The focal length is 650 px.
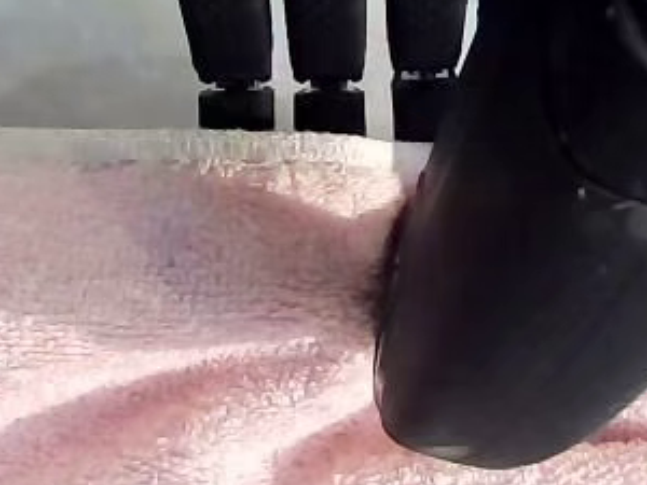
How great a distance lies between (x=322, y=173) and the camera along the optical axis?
10.2cm

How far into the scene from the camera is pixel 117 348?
0.105 m

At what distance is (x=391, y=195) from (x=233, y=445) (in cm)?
4.5

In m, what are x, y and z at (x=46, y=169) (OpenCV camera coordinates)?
(-0.041, -0.012, 0.105)

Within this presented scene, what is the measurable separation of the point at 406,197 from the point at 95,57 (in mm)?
141

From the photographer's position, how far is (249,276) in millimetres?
102

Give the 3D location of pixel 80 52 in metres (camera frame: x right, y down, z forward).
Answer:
(-0.072, -0.058, 0.206)

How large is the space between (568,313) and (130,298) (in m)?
0.067

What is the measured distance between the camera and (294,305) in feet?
0.336

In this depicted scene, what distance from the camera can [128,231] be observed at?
103 mm

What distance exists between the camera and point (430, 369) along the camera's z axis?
0.265ft

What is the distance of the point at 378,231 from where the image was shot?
10.1 centimetres

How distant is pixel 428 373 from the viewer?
8.2 cm

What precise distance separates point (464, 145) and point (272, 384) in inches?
2.27

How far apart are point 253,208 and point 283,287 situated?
0.043 feet

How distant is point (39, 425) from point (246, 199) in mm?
46

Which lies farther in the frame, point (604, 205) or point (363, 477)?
point (363, 477)

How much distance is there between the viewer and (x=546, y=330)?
0.209 feet

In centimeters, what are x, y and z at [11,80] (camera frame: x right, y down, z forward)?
(-9.3, -5.0, 21.0)

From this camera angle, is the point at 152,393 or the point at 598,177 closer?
the point at 598,177

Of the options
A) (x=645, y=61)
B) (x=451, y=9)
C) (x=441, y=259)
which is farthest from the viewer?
(x=451, y=9)

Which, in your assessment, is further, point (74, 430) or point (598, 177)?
point (74, 430)

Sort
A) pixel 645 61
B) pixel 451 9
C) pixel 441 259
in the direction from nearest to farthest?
pixel 645 61 → pixel 441 259 → pixel 451 9
